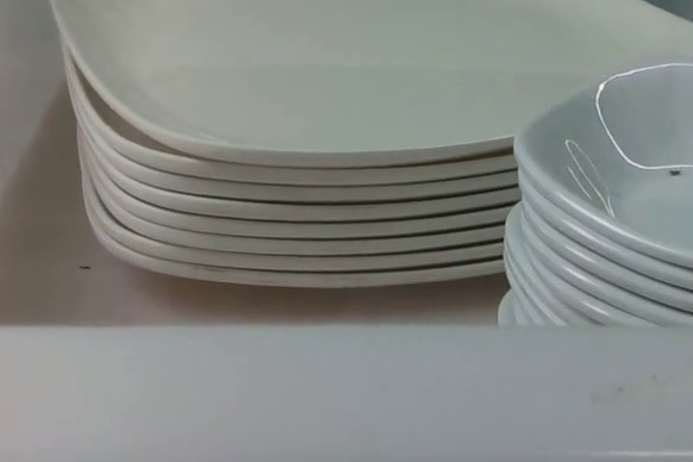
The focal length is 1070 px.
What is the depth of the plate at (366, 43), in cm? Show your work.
Physical span ≈ 24.2 cm
Edge pixels: (77, 64), (672, 14)
Apparent span = √((672 - 77)² + (64 - 14)²) = 597 px
Distance from the camera = focal length · physical span / apparent span = 1070 · 24.2 / 597 = 43.4 cm
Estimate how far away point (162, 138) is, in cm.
34.2
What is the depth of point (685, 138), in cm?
35.8
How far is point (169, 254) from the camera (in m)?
0.361
